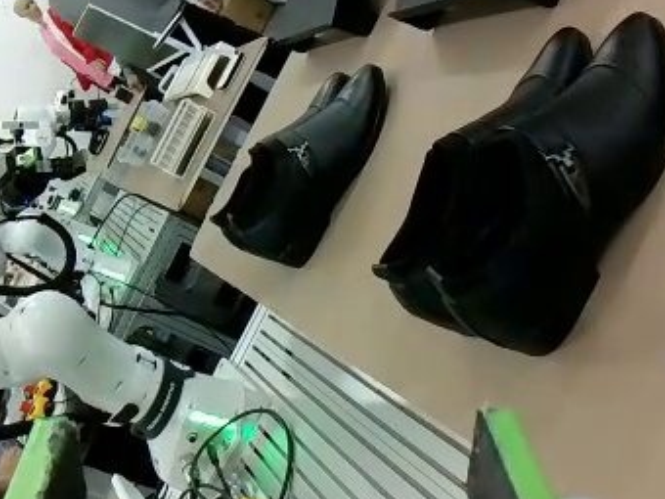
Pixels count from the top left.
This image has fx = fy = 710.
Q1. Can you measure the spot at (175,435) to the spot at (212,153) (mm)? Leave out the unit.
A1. 1279

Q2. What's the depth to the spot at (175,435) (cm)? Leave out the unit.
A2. 102.0

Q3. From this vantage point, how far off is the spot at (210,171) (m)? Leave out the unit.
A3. 2.191

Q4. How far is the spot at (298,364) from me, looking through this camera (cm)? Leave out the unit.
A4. 102.9

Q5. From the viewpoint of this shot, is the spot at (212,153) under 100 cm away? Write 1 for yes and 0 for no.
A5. 0

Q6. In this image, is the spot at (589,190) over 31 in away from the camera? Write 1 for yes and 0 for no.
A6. 0

